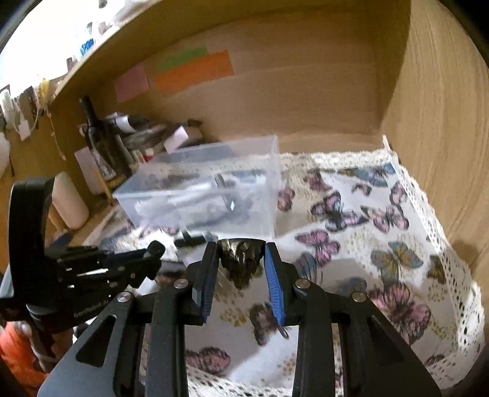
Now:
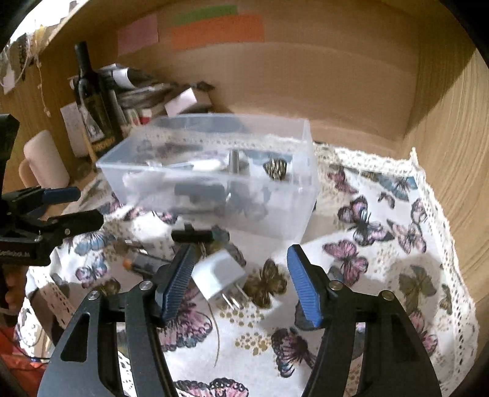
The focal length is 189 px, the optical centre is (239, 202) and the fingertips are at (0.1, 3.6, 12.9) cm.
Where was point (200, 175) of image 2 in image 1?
[196, 195]
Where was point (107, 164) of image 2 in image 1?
[121, 194]
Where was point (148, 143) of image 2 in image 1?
[154, 177]
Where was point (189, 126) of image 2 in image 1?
[185, 159]
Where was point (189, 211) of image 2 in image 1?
[189, 224]
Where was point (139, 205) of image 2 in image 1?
[149, 225]
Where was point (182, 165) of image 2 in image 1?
[182, 189]
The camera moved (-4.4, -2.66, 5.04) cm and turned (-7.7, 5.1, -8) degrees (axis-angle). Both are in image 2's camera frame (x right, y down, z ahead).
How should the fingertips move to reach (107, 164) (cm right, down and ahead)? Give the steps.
In image 1: (121, 194)
Lens distortion: too large to triangulate
Depth ≈ 18.3 cm
Right of the camera ≈ -16.0 cm
Down from the camera ≈ -4.5 cm
From the fingertips = (right, down, depth) − fingertips = (-16.0, -4.5, 18.3) − (0.1, 3.6, 12.9) = (-16.1, -8.1, 5.4) cm
Between the fingers? no
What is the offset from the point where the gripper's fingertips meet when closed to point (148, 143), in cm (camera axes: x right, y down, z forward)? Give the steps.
In image 1: (154, 177)
Lens distortion: too large to triangulate
Depth ≈ 29.1 cm
Right of the camera ≈ -15.8 cm
Down from the camera ≈ -10.3 cm
From the fingertips = (right, down, depth) − fingertips = (-15.8, -10.3, 29.1) − (0.1, 3.6, 12.9) = (-15.9, -13.9, 16.2) cm
Between the fingers? no
